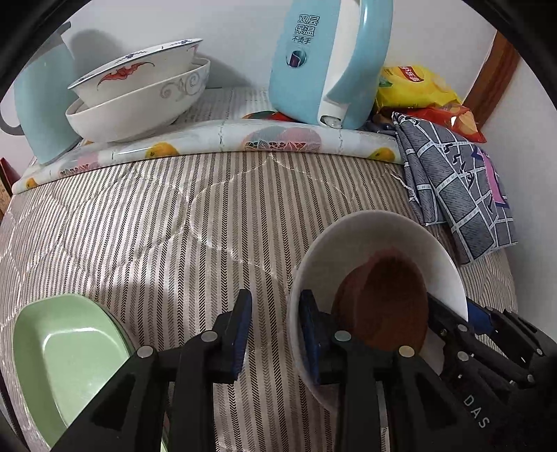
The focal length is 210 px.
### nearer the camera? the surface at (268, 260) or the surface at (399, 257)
That would be the surface at (399, 257).

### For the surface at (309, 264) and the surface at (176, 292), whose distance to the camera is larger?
I think the surface at (176, 292).

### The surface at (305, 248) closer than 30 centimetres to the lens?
yes

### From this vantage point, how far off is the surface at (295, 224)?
The surface at (295, 224) sits about 17.5 centimetres away.

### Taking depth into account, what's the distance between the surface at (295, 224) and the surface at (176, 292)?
That's roughly 10.7 centimetres.

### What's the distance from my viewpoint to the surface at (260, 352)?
Roughly 12.8 centimetres from the viewpoint.

